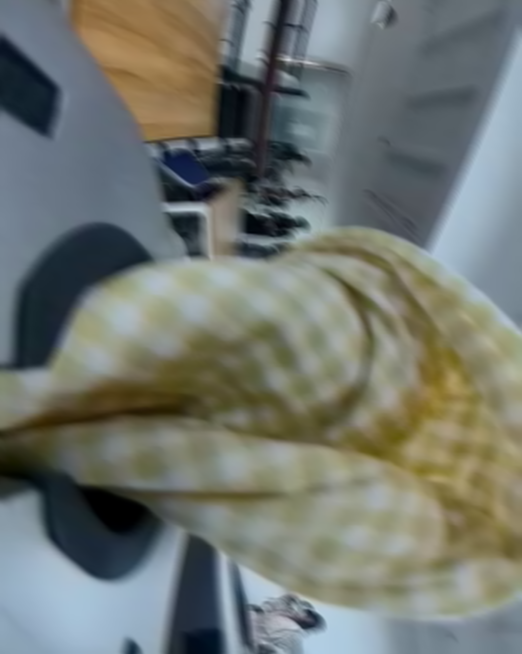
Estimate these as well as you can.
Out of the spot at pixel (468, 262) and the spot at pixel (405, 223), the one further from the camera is the spot at pixel (405, 223).
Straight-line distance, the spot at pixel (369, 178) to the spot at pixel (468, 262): 5.09 metres.
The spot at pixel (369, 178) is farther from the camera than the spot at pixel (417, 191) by 1.60 metres.
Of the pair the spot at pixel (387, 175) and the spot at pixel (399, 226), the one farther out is the spot at pixel (387, 175).
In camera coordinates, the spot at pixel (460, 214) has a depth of 1.32 metres.
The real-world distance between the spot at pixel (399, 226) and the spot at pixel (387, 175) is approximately 1.72 metres.
